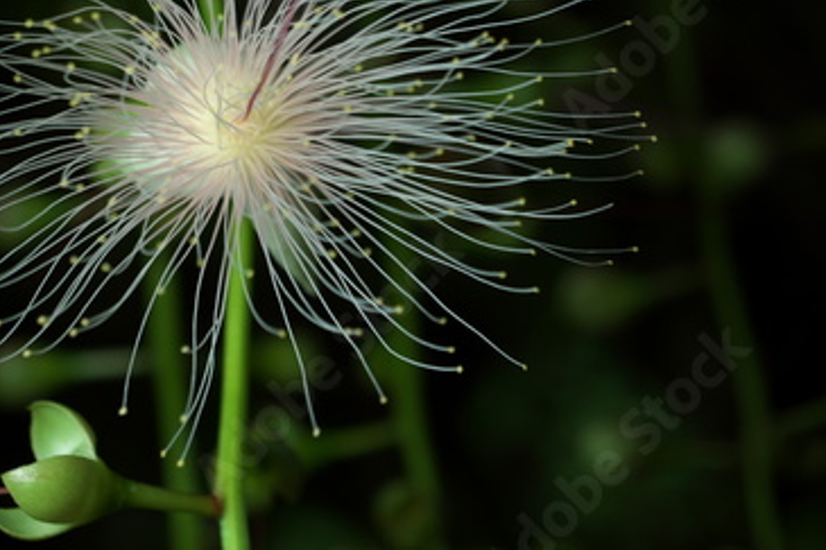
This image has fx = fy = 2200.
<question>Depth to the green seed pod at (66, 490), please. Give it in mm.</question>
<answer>215</answer>
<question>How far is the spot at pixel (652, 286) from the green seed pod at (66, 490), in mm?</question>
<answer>95</answer>
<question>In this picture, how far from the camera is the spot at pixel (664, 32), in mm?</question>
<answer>282</answer>
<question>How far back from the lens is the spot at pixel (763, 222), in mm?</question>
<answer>302</answer>
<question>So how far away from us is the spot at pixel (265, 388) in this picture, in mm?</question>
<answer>284</answer>
